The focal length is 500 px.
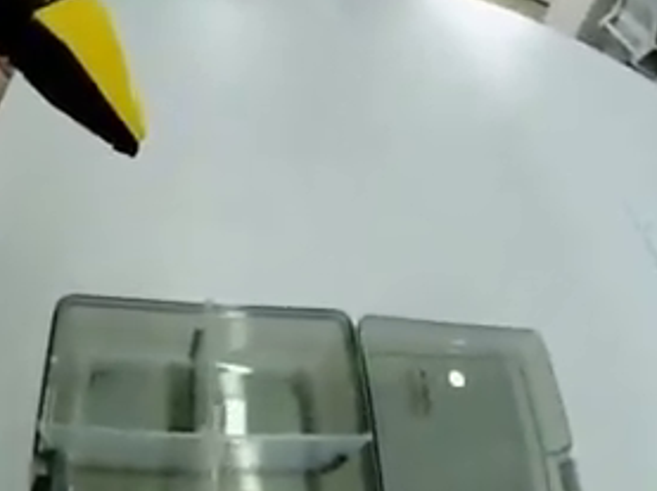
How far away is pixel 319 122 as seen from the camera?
0.358 metres

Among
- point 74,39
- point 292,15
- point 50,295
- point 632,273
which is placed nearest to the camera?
point 74,39

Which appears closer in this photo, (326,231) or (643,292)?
(326,231)

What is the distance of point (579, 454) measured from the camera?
0.823 feet

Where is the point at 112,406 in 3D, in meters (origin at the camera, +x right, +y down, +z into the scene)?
(-0.088, 0.068, 0.187)

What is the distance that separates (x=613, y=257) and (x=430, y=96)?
21.4 cm

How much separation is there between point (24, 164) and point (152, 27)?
19.9 centimetres

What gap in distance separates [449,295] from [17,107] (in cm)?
30.4

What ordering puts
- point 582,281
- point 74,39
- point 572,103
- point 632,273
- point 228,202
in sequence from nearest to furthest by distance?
1. point 74,39
2. point 228,202
3. point 582,281
4. point 632,273
5. point 572,103

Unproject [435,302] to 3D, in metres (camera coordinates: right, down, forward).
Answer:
(0.062, 0.031, 0.283)

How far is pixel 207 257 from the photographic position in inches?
9.94

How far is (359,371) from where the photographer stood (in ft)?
0.638

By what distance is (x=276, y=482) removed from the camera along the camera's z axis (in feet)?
0.626

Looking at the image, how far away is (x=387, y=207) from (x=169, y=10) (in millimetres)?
284

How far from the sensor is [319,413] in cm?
21.2

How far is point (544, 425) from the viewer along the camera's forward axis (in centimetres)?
22.1

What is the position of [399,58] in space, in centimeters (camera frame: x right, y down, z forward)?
(7.7, -18.5, 47.5)

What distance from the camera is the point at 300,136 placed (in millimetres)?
340

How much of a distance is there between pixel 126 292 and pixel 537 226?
11.71 inches

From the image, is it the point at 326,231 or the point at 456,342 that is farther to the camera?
the point at 326,231

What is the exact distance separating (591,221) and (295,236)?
0.284 meters

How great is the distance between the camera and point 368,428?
18.0 cm

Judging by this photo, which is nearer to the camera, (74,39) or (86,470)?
(74,39)
